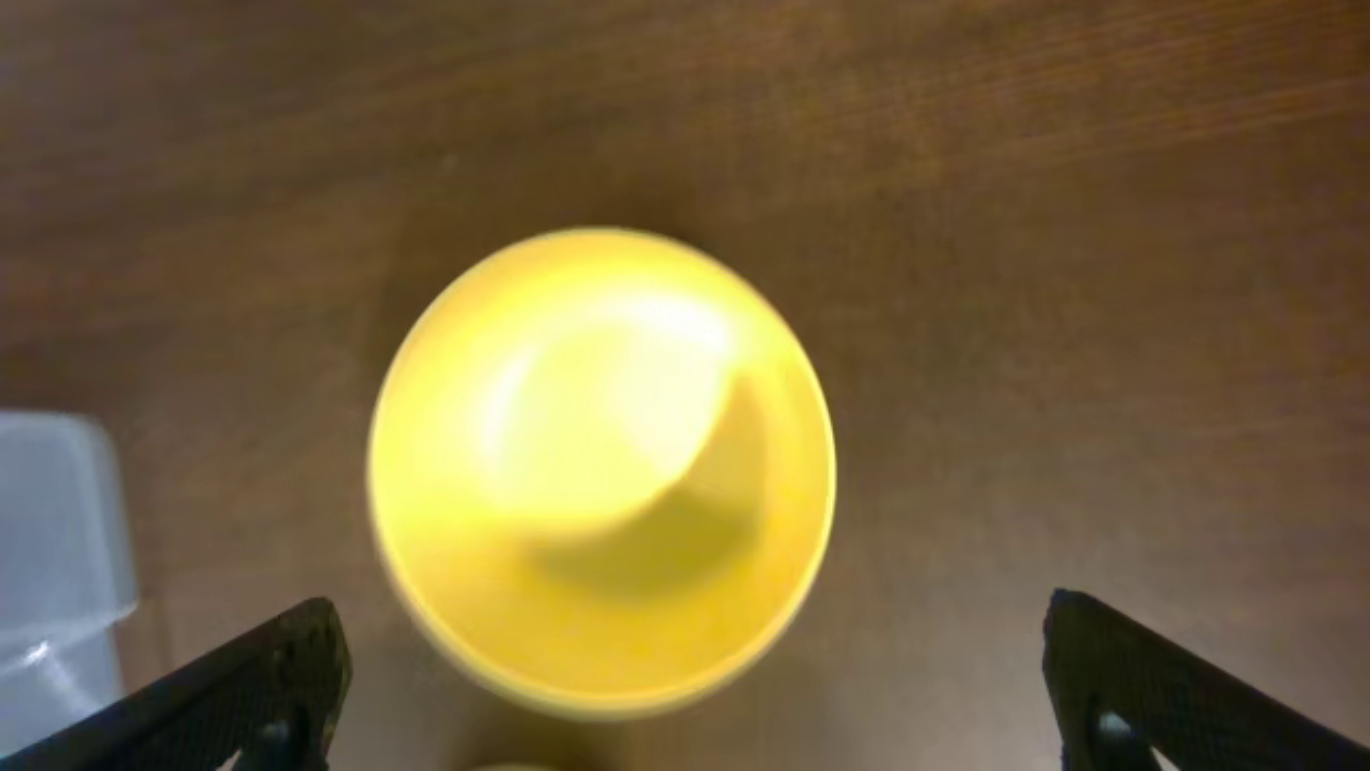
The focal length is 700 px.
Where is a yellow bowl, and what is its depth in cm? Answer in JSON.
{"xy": [602, 463], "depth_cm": 21.7}
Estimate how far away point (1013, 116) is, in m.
0.21
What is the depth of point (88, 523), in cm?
24.2
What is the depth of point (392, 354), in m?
0.23
